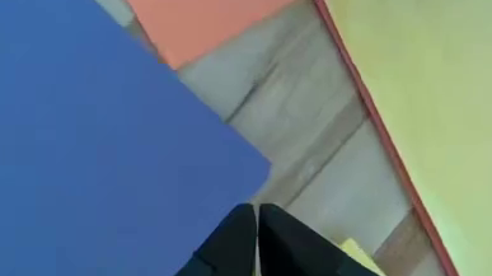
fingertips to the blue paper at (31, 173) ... 6.5in
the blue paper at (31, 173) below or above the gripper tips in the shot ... above
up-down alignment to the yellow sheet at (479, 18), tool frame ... up 1.9in
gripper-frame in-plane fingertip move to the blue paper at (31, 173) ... left 4.6in, then down 1.3in
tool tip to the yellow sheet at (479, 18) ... 10.8in
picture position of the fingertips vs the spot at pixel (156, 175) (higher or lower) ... lower
